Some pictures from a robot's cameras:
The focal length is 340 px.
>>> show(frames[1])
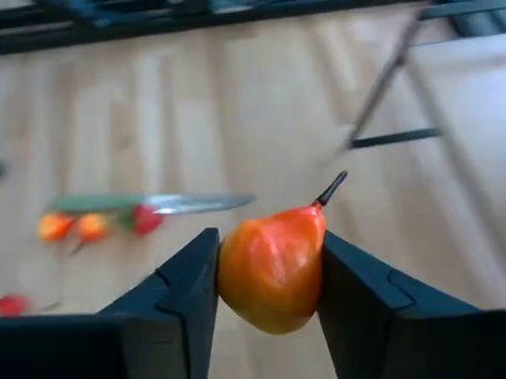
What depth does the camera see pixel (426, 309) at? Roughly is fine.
6 cm
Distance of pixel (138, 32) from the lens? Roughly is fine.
48 cm
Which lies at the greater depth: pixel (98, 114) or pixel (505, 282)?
pixel (98, 114)
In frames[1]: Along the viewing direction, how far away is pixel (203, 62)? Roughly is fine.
46 cm
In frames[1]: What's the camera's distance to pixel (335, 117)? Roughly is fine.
43 cm
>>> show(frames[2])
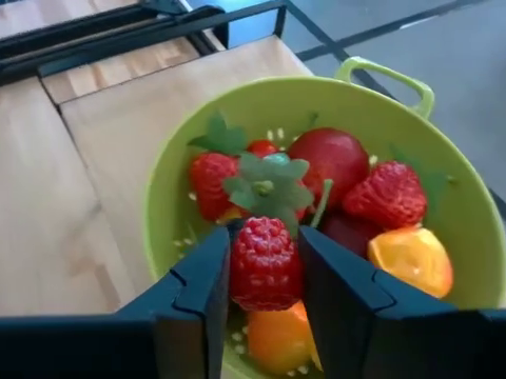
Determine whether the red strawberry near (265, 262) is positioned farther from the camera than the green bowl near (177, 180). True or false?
false
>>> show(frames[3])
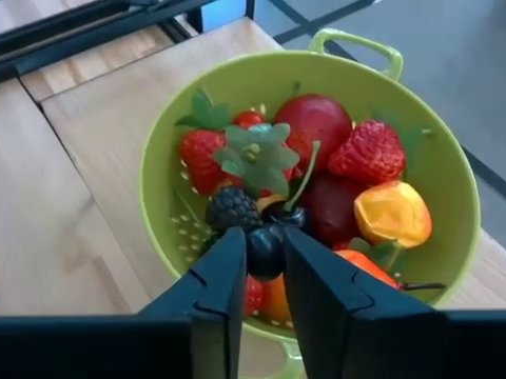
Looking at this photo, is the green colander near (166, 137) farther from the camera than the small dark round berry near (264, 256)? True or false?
true
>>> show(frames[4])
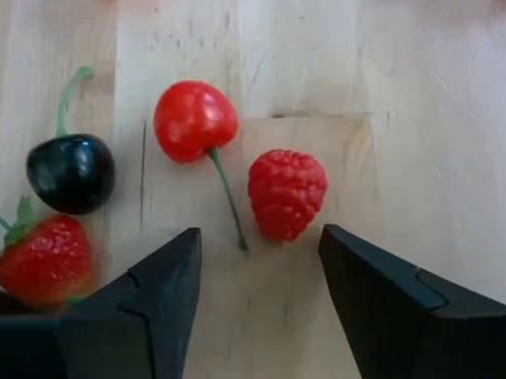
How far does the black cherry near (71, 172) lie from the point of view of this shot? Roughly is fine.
10 cm
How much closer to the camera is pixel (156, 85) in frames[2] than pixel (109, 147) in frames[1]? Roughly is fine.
13 cm
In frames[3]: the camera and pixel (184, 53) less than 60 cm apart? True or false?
true
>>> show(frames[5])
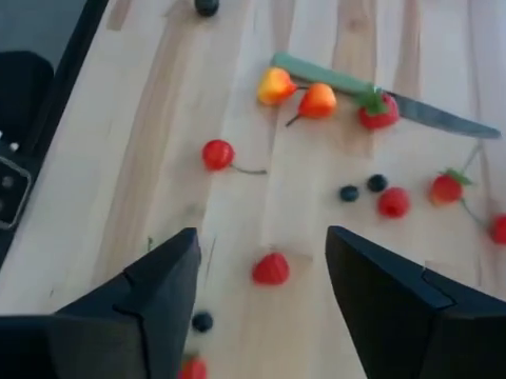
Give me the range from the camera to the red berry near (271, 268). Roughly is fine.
25 cm
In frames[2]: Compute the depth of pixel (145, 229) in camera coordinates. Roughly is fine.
13 cm
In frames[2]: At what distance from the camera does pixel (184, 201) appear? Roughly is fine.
16 cm
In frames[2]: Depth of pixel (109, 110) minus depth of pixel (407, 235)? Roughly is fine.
11 cm
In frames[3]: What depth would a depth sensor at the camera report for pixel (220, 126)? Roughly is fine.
18 cm
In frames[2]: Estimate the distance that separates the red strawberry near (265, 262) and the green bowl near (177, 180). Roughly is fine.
8 cm
